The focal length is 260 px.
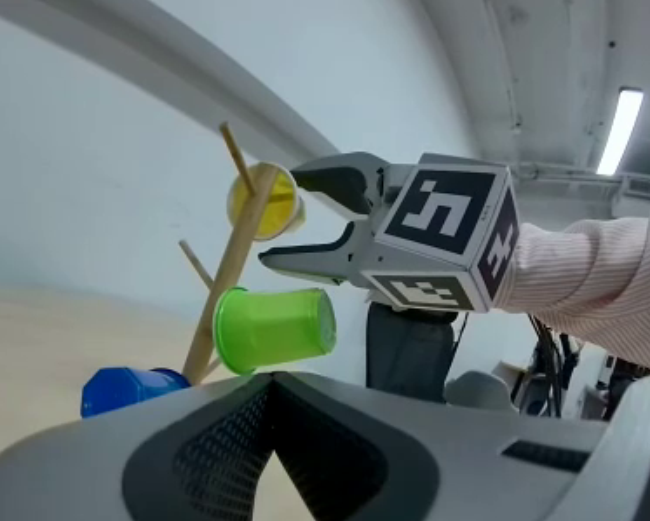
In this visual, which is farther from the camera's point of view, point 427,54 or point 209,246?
point 427,54

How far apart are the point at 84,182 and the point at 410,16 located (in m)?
1.997

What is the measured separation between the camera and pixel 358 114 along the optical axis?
1.022 m

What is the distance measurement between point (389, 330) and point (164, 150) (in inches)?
35.43

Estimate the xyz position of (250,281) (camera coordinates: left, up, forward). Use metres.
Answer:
(0.277, -0.081, 0.953)

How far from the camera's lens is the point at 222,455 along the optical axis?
70 mm

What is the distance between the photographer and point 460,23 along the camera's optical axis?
60.73 inches

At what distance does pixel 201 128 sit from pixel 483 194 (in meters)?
0.806

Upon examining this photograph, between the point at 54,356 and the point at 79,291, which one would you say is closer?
the point at 54,356

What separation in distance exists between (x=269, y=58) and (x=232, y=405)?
0.872 meters

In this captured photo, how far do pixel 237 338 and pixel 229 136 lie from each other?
145 mm

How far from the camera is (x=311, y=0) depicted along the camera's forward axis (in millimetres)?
709

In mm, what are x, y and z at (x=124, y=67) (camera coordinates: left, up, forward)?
(515, 520, 463)

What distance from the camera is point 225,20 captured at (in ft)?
1.673

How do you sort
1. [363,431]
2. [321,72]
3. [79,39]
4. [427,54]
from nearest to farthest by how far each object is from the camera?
[363,431], [79,39], [321,72], [427,54]

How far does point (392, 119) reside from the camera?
125.2 centimetres

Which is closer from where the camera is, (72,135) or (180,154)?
(72,135)

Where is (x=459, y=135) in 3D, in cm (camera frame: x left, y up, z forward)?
(-128.2, 112.5, 223.2)

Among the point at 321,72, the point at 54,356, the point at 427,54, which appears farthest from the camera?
the point at 427,54

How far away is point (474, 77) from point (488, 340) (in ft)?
9.832

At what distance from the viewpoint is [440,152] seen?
185.5 centimetres

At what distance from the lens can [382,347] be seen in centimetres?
84.4

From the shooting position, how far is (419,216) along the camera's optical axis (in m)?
0.151
